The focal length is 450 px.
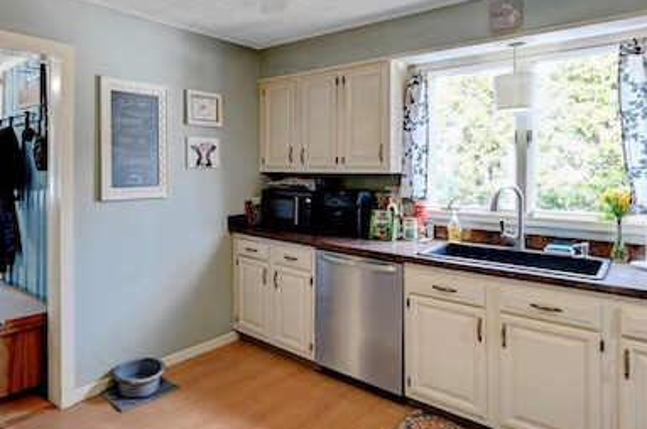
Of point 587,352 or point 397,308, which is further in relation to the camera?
point 397,308

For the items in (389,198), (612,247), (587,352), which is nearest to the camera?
(587,352)

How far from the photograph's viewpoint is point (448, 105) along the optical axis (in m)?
3.41

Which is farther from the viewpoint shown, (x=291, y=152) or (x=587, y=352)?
(x=291, y=152)

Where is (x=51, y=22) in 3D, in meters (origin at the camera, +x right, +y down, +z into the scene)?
(-1.59, -1.12, 2.29)

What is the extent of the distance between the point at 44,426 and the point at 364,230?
7.61 ft

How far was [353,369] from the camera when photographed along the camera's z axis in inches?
123

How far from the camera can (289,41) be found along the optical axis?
3.61 meters

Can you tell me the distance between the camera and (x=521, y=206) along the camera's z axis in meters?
2.93

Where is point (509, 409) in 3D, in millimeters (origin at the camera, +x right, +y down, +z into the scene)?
(895, 963, 2627)

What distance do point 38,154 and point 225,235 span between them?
61.2 inches

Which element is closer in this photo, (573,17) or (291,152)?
(573,17)

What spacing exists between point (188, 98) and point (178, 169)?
0.54m

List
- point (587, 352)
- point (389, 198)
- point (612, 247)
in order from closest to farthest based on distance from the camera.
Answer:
point (587, 352), point (612, 247), point (389, 198)

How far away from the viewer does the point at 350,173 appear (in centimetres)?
342

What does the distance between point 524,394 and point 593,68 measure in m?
1.90

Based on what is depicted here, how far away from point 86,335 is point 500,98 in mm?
2896

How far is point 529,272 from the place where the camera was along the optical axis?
98.0 inches

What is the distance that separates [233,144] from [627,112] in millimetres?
2528

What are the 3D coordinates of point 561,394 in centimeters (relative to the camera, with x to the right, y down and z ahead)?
(108, 82, 248)

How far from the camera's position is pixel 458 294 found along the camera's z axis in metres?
2.68

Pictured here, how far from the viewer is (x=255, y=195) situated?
3.90m

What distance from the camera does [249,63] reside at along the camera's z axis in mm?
3728
